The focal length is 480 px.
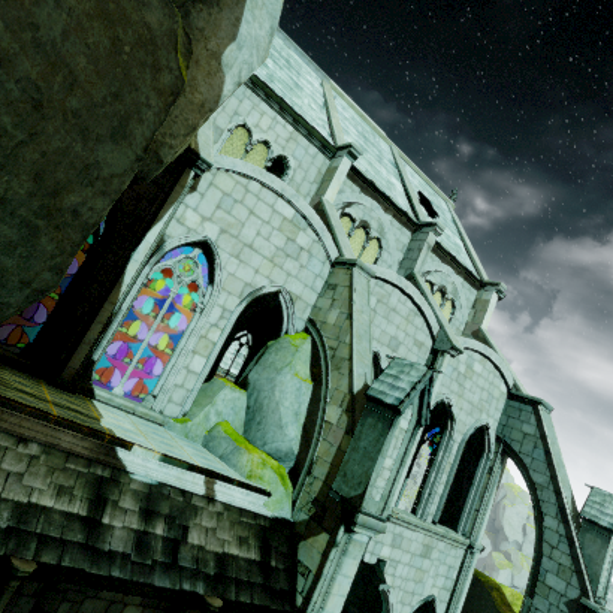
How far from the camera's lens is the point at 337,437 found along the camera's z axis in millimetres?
12148

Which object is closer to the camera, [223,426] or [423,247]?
[223,426]

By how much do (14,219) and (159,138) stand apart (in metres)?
3.60

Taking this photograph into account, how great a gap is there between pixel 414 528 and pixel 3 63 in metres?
19.2

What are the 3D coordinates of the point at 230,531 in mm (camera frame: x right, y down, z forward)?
(-1589, 4597, 10660)

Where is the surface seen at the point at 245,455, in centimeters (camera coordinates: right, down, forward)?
(-147, 350, 1209)

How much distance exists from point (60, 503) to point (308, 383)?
22.2 feet

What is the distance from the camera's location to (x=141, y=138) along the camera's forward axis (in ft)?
18.3

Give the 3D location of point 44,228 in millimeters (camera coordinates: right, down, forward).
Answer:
(-2811, -852, 4969)

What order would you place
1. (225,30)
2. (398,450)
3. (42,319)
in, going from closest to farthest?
(225,30)
(398,450)
(42,319)

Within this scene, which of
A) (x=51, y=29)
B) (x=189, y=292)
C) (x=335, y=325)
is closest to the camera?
(x=51, y=29)

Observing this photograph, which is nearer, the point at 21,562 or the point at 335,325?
the point at 21,562

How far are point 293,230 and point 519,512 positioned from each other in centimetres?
8325

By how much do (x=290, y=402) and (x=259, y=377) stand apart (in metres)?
1.21

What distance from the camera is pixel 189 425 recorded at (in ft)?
42.2

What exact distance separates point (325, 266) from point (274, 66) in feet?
32.6

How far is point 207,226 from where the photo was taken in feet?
41.9

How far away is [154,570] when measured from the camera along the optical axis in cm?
908

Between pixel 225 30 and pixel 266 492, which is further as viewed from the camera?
pixel 266 492

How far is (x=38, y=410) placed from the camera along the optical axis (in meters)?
8.60

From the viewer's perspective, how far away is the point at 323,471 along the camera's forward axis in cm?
1199

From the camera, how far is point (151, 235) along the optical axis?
37.6 feet

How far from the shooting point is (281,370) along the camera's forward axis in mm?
13581
